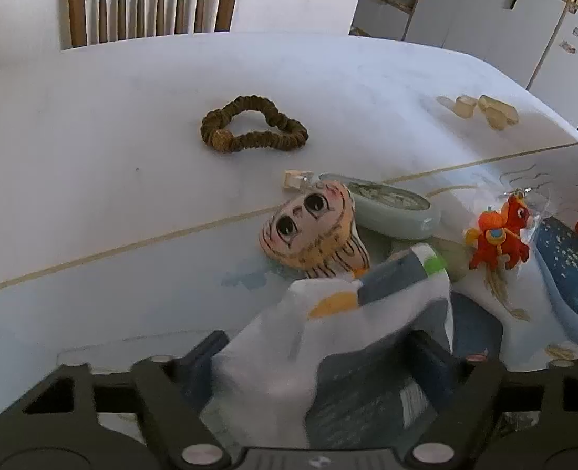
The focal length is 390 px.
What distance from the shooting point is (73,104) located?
290 millimetres

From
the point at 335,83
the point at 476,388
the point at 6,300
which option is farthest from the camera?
the point at 335,83

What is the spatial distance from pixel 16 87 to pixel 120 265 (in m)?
0.266

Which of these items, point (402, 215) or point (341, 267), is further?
point (402, 215)

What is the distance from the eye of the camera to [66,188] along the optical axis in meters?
0.225

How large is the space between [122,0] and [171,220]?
0.915 meters

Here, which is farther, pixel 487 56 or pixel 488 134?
pixel 487 56

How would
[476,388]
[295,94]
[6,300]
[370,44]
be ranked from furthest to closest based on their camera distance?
[370,44], [295,94], [6,300], [476,388]

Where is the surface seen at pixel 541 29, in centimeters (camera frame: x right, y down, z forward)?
(135.3, -115.0, 161.9)

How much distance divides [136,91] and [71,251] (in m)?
0.183

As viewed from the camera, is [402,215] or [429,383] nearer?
[429,383]

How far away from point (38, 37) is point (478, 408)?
1.158 m

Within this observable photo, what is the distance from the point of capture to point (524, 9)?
165.9 cm

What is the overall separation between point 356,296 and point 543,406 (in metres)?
0.071

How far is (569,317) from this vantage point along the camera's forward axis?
225 millimetres

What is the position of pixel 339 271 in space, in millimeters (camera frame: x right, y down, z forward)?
(25, 18, 194)

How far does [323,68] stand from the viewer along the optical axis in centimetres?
41.4

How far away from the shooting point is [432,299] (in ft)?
0.456

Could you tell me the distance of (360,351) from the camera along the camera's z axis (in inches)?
4.69

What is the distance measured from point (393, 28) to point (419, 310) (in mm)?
2947

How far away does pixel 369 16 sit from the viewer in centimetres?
268.2

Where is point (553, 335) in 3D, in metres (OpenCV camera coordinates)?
(0.173, 0.066, 0.212)

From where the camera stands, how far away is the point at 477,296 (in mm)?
224
